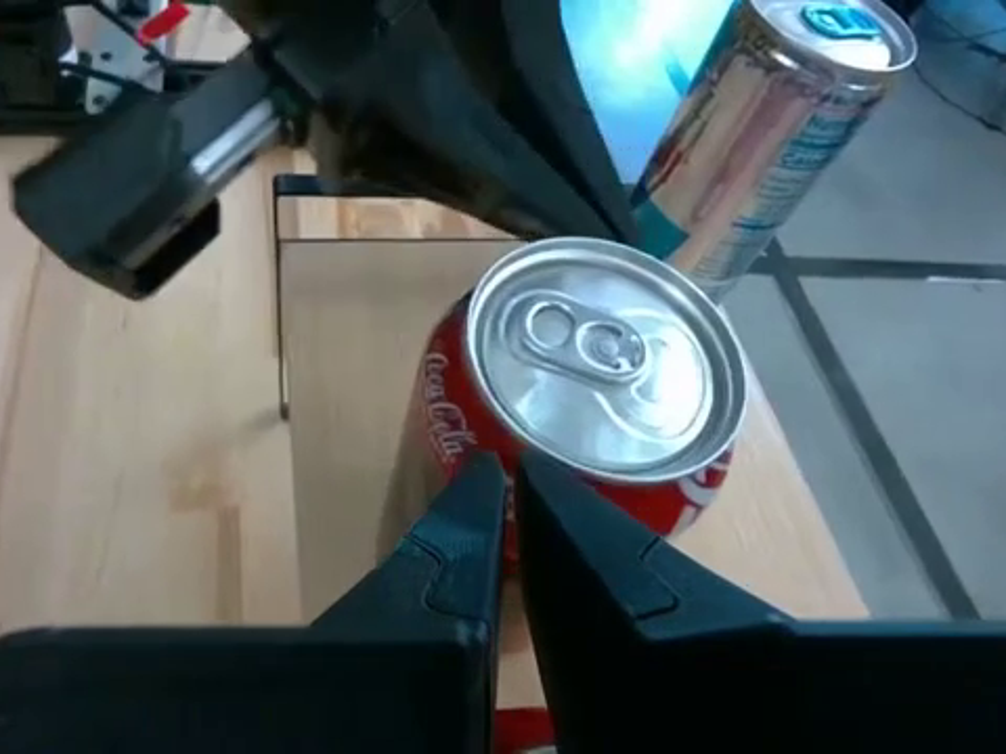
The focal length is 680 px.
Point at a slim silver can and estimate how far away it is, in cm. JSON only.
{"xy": [803, 63], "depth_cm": 18.7}
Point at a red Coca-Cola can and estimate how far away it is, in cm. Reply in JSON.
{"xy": [583, 365], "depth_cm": 12.1}
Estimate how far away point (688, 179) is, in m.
0.224
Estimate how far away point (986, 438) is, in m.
1.670
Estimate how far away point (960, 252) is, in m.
2.083
